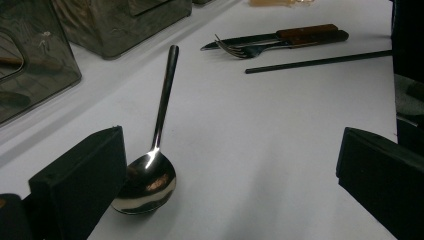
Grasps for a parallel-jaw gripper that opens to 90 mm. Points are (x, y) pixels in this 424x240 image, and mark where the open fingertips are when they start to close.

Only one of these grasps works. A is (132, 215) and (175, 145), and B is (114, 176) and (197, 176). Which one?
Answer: B

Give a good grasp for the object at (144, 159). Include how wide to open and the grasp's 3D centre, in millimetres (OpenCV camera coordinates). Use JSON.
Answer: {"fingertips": [[115, 175], [195, 186]], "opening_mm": 50, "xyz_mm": [-35, 38, 135]}

